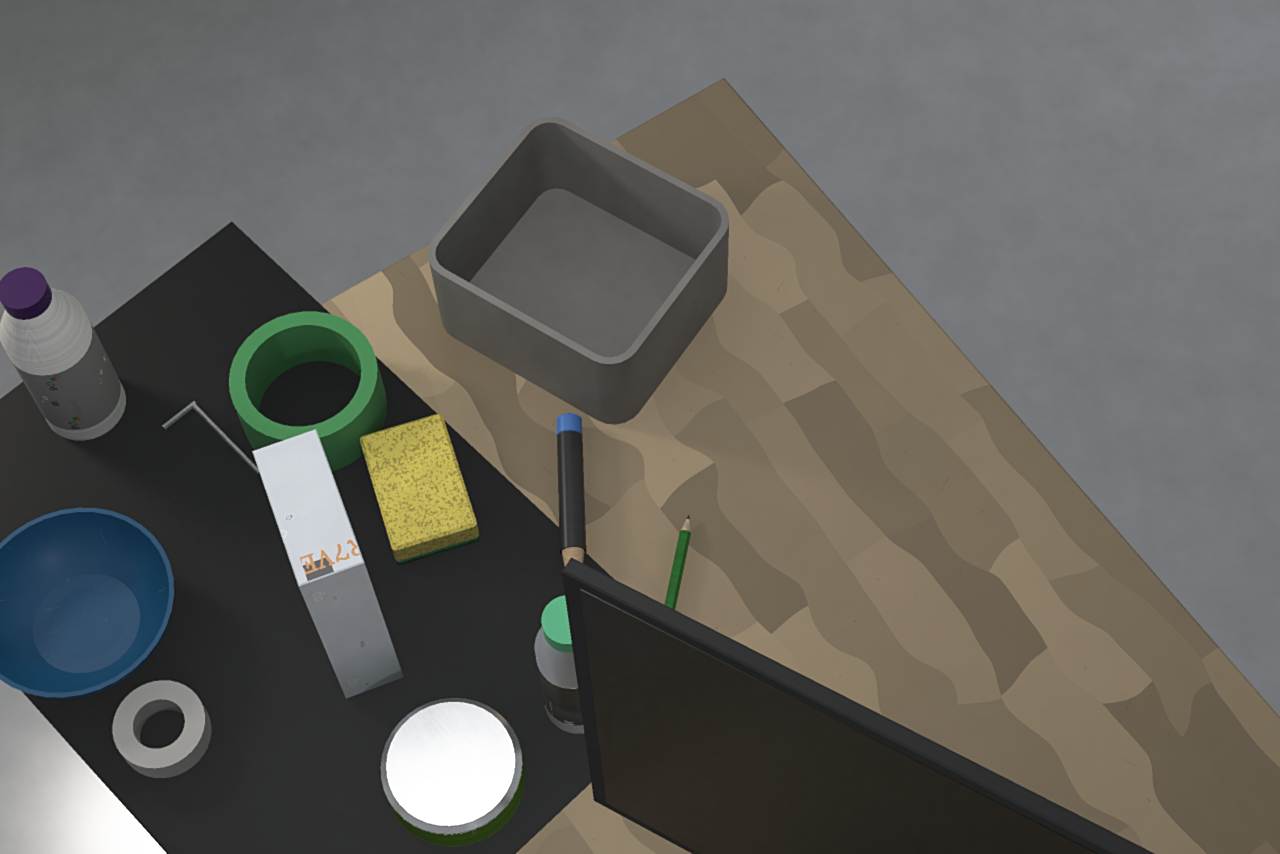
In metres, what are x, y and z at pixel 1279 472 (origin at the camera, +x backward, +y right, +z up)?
(-2.058, 0.633, -0.045)

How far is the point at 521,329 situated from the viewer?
1.343 m

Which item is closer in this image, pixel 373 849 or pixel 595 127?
pixel 373 849

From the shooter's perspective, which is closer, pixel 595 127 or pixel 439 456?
pixel 439 456

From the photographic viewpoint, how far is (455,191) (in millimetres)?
2238

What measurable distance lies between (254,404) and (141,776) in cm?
25.7

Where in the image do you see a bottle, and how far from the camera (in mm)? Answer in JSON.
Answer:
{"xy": [59, 356], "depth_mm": 1300}

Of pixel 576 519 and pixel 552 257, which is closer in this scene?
pixel 576 519

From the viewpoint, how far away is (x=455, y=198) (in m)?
2.234

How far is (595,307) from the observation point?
1.427 m

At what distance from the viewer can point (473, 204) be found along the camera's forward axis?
4.524ft

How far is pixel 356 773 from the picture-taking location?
50.30 inches

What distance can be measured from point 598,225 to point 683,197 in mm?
94

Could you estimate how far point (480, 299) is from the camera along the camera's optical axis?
1344mm

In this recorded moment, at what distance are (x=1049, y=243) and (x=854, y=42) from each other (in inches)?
13.02

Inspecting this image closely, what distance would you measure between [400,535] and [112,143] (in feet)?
3.652

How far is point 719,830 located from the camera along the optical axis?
109.6 centimetres

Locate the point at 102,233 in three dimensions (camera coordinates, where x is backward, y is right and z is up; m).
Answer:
(-2.224, -0.575, 0.207)
